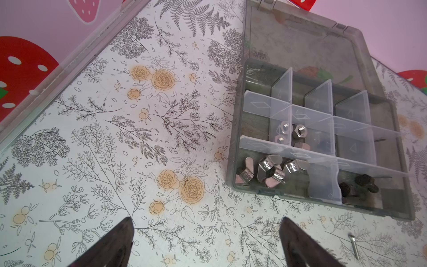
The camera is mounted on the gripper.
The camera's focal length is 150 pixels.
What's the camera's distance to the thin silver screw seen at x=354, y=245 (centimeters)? It's roughly 25.0 cm from the lens.
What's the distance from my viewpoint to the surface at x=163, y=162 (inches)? About 9.1 in from the camera.
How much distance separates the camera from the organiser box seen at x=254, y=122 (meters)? The depth is 0.272 m.
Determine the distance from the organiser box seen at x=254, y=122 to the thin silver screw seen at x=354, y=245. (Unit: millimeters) Estimated: 252 mm.
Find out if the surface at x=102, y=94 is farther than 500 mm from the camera No
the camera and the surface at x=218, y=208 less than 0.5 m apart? Yes
